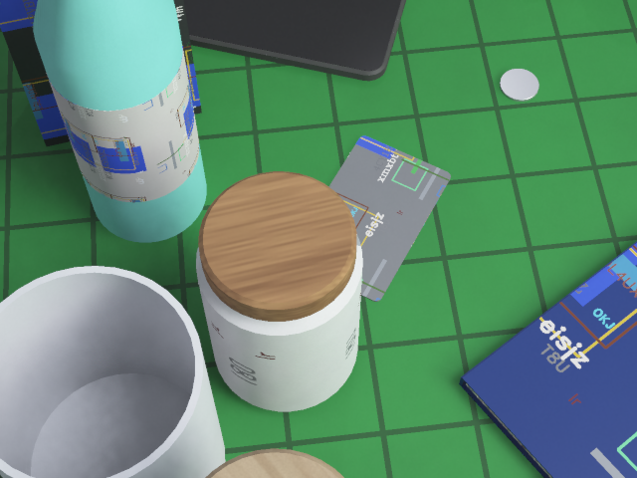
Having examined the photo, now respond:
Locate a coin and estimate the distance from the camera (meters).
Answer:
(519, 85), 0.629 meters

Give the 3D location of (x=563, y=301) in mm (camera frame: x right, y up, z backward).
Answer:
(120, -30, -555)

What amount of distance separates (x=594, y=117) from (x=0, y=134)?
323mm

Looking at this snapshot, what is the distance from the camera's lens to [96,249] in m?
0.582

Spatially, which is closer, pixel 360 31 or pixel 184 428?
pixel 184 428

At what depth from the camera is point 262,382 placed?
1.654 feet

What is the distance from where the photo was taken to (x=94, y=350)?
0.515 meters

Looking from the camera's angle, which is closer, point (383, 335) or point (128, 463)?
point (128, 463)

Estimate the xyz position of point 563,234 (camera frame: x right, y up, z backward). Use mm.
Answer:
(126, 2, -584)

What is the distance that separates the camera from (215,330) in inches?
19.14

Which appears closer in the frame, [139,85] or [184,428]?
[184,428]

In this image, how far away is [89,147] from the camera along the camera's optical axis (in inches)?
20.25

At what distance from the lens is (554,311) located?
0.552 meters

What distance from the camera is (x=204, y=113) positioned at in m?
0.623

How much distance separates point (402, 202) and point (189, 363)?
0.159 metres

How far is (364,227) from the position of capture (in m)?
0.586

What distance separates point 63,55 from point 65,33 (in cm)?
1.1

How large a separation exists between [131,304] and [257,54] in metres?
0.212
